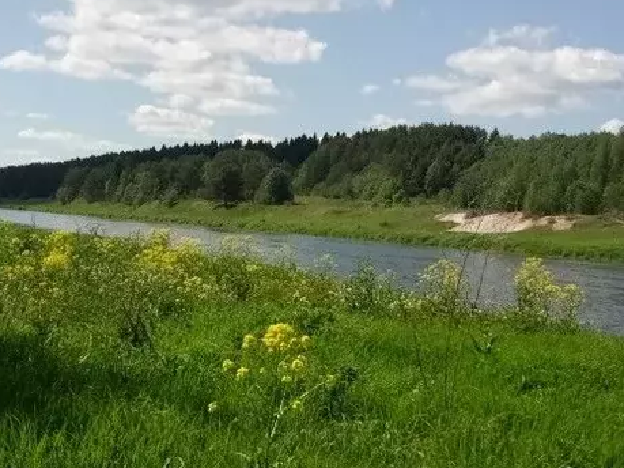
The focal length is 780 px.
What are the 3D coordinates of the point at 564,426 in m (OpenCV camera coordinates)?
(1.91, 1.47, 5.85)

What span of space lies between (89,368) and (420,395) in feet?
9.09

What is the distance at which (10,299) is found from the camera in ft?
30.4

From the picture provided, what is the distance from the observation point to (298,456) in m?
4.52

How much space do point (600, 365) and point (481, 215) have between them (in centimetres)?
1089

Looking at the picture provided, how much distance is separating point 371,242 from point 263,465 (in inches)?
2251

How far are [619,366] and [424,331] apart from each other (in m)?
2.40

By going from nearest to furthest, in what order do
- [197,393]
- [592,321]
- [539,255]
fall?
[197,393] < [592,321] < [539,255]

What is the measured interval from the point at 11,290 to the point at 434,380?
581 cm

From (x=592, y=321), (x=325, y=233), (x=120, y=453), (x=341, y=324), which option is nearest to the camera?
(x=120, y=453)

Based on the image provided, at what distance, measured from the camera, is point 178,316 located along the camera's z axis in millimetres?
9839

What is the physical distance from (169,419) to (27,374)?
1.58 metres

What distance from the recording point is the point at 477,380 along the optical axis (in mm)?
7441

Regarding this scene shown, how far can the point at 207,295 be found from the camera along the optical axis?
11428 millimetres

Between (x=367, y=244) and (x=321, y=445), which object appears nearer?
(x=321, y=445)

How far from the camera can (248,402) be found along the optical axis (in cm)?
571

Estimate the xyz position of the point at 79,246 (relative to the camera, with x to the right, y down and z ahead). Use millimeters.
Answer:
(-4769, 286, 15899)

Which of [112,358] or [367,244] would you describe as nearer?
[112,358]

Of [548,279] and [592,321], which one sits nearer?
[548,279]

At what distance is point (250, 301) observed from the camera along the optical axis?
11.7m

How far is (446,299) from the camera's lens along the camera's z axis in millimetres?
12731

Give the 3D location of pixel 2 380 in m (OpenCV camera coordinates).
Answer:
(-2.30, 1.09, 5.67)

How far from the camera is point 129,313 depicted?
887 cm
